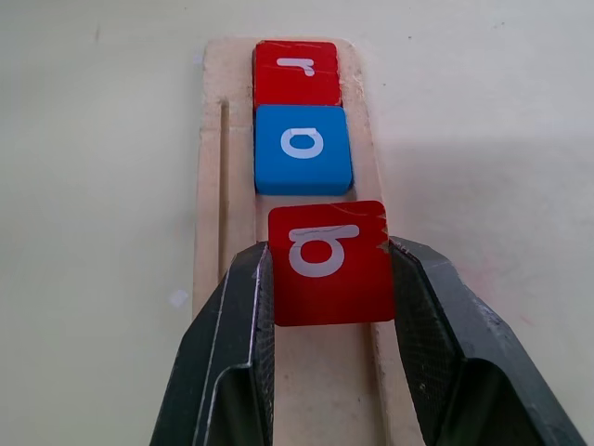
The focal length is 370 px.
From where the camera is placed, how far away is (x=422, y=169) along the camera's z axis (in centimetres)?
12.9

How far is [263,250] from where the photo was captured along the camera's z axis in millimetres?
91

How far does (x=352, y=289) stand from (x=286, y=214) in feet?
0.09

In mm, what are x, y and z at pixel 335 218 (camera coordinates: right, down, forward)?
(12, -1, 98)

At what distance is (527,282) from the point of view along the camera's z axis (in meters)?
0.11

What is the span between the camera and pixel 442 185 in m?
0.13

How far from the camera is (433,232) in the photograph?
12.0 cm

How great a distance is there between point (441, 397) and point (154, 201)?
99mm

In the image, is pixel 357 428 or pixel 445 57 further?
pixel 445 57

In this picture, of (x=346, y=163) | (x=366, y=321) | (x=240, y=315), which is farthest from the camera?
(x=346, y=163)

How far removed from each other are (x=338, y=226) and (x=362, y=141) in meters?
0.04

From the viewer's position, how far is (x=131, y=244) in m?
0.11

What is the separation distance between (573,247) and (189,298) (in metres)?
0.12

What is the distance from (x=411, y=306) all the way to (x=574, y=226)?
0.280 feet

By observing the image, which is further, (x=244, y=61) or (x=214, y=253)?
(x=244, y=61)

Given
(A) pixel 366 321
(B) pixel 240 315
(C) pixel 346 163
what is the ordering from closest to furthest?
(B) pixel 240 315
(A) pixel 366 321
(C) pixel 346 163

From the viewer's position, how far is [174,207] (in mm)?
119

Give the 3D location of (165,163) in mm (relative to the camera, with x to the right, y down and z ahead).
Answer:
(-44, -20, 125)

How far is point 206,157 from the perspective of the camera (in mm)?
124

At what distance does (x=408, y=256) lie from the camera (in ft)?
0.27

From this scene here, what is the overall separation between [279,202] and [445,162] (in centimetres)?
6.2

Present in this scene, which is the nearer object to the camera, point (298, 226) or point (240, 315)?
point (240, 315)

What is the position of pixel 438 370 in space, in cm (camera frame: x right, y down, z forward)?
(2.6, 2.6, 6.3)
